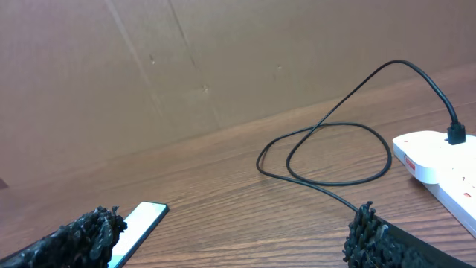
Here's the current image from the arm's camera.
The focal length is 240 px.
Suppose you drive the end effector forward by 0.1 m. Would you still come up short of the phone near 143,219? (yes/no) Yes.
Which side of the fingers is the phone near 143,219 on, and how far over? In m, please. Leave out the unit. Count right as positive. -0.160
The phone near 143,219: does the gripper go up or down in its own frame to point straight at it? down
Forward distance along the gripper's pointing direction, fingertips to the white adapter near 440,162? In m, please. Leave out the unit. 0.145
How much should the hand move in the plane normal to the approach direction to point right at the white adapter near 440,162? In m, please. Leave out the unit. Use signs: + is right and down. 0.214, 0.061
